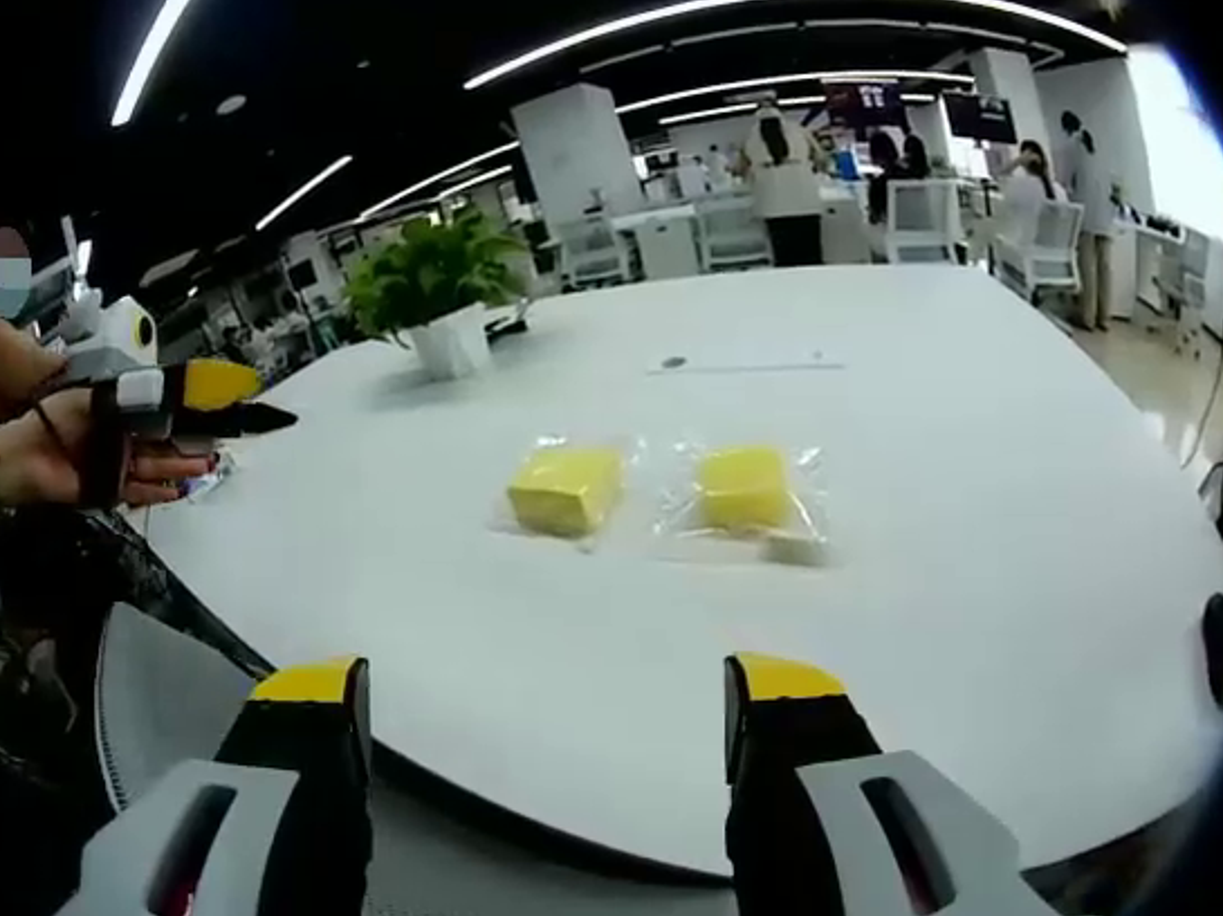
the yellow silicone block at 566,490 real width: 103 mm
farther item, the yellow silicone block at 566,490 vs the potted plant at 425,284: the potted plant
